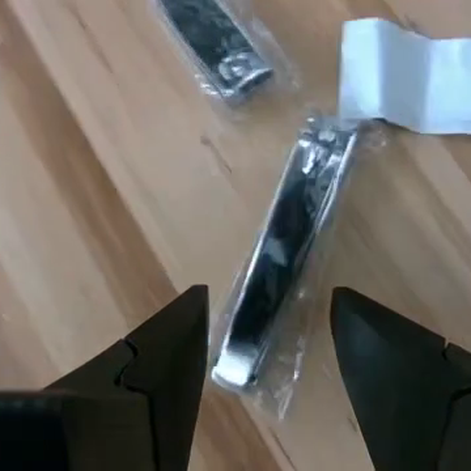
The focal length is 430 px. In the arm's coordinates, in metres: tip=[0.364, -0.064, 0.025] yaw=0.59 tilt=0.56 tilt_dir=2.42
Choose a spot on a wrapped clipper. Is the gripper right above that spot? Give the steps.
Wrapped clipper: pixel (284, 249)
Going straight down, the gripper lands at: (275, 313)
Gap right in the image ≈ 0.003 m
Gap up in the image ≈ 0.017 m
Image right, in the arm's axes = (cos(yaw), sin(yaw)) = (cos(0.59), sin(0.59)) = (0.831, 0.556)
Image up, in the arm's axes = (-sin(yaw), cos(yaw)) = (-0.556, 0.831)
Move = gap right × image right + gap up × image up = 0.003 × (0.831, 0.556) + 0.017 × (-0.556, 0.831) = (-0.007, 0.016) m
Target = tip + move = (0.364, -0.064) + (-0.007, 0.016) = (0.357, -0.048) m
Distance to move = √((-0.007)² + 0.016²) = 0.017 m
Lined up (within 0.02 m)? 0.017 < 0.02, so yes
